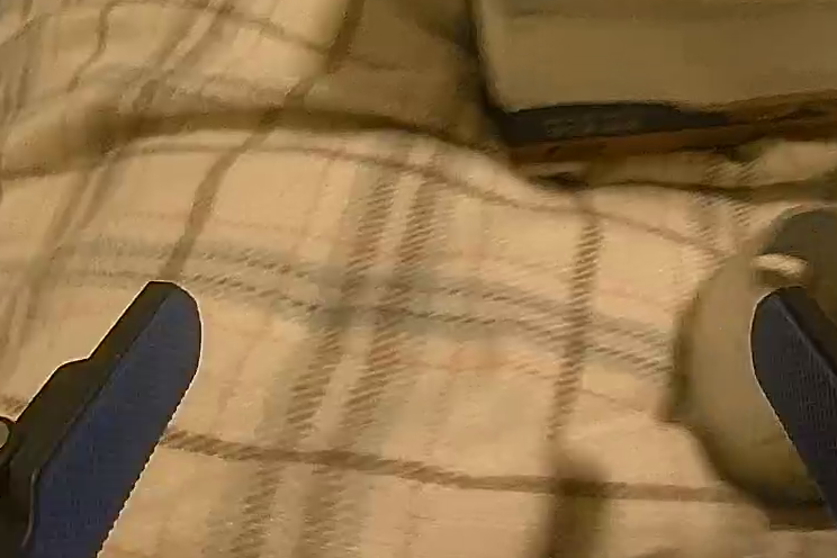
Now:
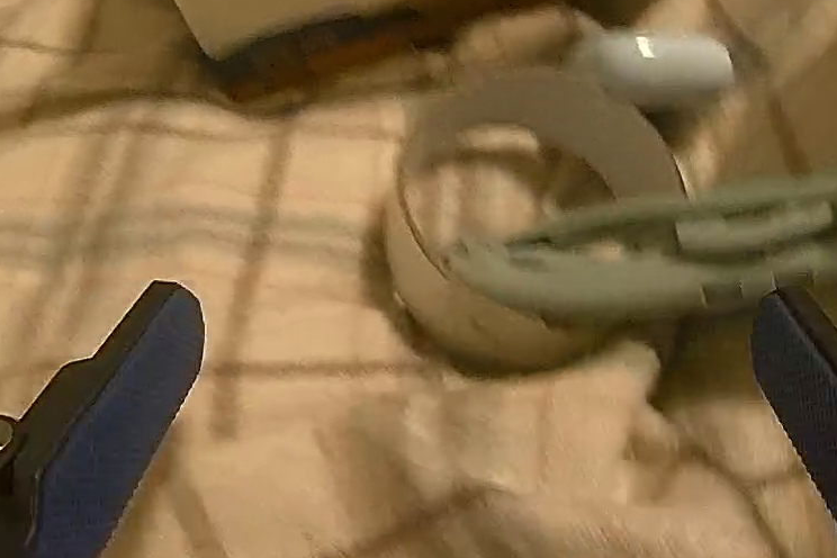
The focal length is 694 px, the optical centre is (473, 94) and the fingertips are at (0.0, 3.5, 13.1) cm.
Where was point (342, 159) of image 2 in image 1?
[648, 258]
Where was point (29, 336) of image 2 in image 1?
[299, 407]
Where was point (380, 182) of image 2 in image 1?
[684, 292]
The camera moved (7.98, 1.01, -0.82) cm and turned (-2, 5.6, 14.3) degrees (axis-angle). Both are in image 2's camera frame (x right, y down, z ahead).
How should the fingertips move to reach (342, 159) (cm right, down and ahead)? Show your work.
In image 1: (648, 258)
Lens distortion: small
Without the rotation = (648, 258) rotated by (2, -5.6, -14.3) degrees = (608, 191)
Disparity in x = 608 - 342 = 266 px
Pixels from centre = 608 - 473 = 135 px
Depth = (focal length × move right - pixels from centre × move ahead) / disparity = (694 × 7.98 - 135 × (-0.82)) / 266 = (5538.12 - (-110.7)) / 266 = 5648.82 / 266 = 21.2 cm
Right of the camera = (x - centre x) × depth / focal length = (342 - 473) × 21.2 / 694 = -4.0 cm
Down from the camera = (y - centre y) × depth / focal length = (159 - 94) × 21.2 / 694 = 2.0 cm
Offset = (right, down, depth) - fingertips = (-4.0, 2.0, 21.2) - (0.0, 3.5, 13.1) = (-4.0, -1.5, 8.1) cm
Would the fingertips close on that exact spot? no
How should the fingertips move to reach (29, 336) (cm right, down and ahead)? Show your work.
In image 1: (299, 407)
Lens distortion: too large to triangulate
Depth ≈ 14.0 cm
Right of the camera ≈ -11.1 cm
Down from the camera ≈ 6.1 cm
Offset = (right, down, depth) - fingertips = (-11.1, 6.1, 14.0) - (0.0, 3.5, 13.1) = (-11.1, 2.6, 0.9) cm
Would the fingertips close on that exact spot? no
